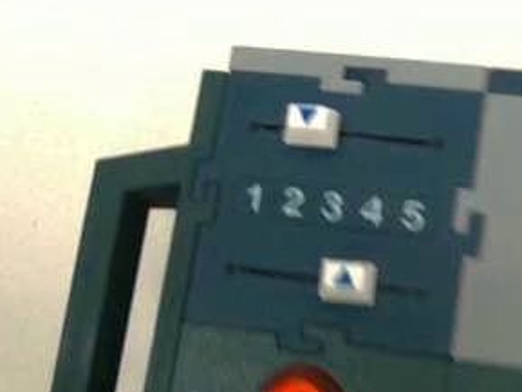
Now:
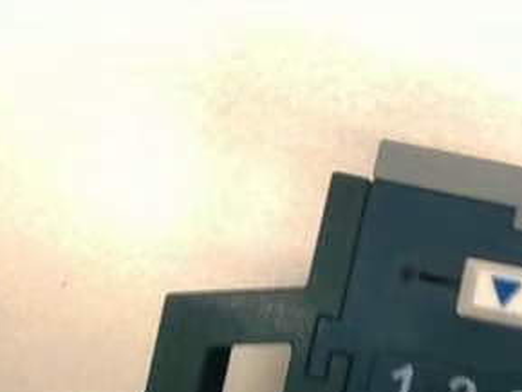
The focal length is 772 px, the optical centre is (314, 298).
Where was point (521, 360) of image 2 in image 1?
[329, 170]
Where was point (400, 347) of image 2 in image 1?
[251, 173]
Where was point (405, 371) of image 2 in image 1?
[255, 188]
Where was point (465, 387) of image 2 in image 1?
[295, 194]
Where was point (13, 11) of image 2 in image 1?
out of view
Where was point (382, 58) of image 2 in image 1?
[260, 42]
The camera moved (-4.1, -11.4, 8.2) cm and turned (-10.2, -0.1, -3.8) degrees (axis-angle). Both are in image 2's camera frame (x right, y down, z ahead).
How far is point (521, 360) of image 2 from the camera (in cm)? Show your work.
Same point in image 1: (329, 170)
Lens distortion: small
With the camera's turn undone = (329, 170) rotated by (10.2, 0.1, 3.8) degrees = (345, 24)
Parallax in y = 24 - 360 = -336 px
Pixels from centre = 24 - 298 = -274 px
Depth = (focal length × move down - pixels from centre × move ahead) / parallax = (772 × (-11.4) - (-274) × 8.2) / (-336) = (-8800.8 - (-2246.8)) / (-336) = -6554 / (-336) = 19.5 cm
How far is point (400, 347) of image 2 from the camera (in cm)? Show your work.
Same point in image 1: (251, 173)
Lens distortion: small
With the camera's turn undone = (251, 173) rotated by (10.2, 0.1, 3.8) degrees = (263, 22)
Parallax in y = 22 - 347 = -325 px
Pixels from centre = 22 - 298 = -276 px
Depth = (focal length × move down - pixels from centre × move ahead) / parallax = (772 × (-11.4) - (-276) × 8.2) / (-325) = (-8800.8 - (-2263.2)) / (-325) = -6537.6 / (-325) = 20.1 cm
